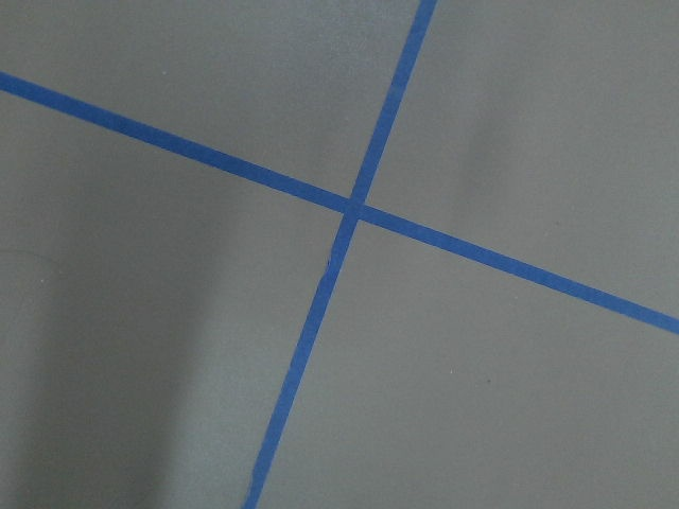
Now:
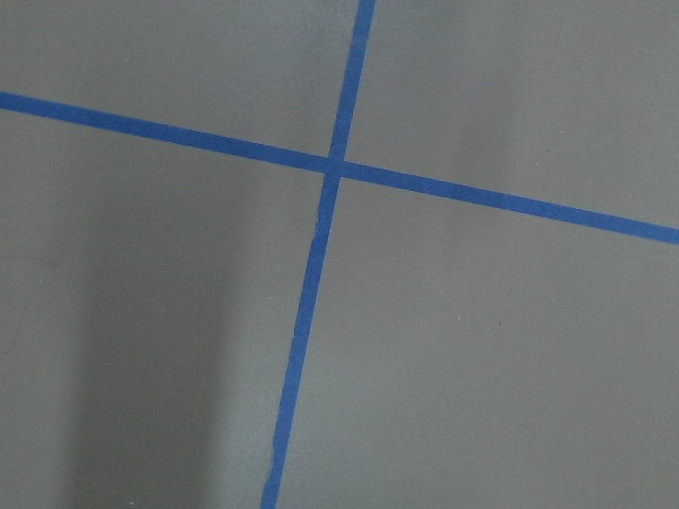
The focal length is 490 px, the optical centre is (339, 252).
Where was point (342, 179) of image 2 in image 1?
[359, 222]
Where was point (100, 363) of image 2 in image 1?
[89, 371]
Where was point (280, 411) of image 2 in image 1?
[264, 441]
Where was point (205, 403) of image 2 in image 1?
[190, 424]
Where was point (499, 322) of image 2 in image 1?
[487, 380]
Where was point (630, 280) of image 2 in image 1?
[613, 355]
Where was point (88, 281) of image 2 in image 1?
[90, 287]
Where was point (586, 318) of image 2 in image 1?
[568, 386]
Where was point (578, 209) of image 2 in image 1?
[576, 282]
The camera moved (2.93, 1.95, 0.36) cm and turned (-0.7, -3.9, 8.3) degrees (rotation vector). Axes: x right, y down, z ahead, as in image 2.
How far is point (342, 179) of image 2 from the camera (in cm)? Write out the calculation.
In image 1: (359, 222)
Lens distortion: small
With the camera's turn undone = (359, 222) rotated by (0.7, 3.9, -8.3) degrees = (387, 211)
Disparity in x = 387 - 342 = 45 px
Pixels from centre = 387 - 339 = 48 px
Depth = (focal length * move right - pixels from centre * move ahead) / disparity = (490 * 2.93 - 48 * 0.36) / 45 = (1435.7 - 17.28) / 45 = 1418.42 / 45 = 31.5 cm
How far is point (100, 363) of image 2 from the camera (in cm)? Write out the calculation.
In image 1: (89, 371)
Lens distortion: small
With the camera's turn undone = (89, 371) rotated by (0.7, 3.9, -8.3) degrees = (149, 392)
Disparity in x = 149 - 100 = 49 px
Pixels from centre = 149 - 339 = -190 px
Depth = (focal length * move right - pixels from centre * move ahead) / disparity = (490 * 2.93 - (-190) * 0.36) / 49 = (1435.7 - (-68.4)) / 49 = 1504.1 / 49 = 30.7 cm
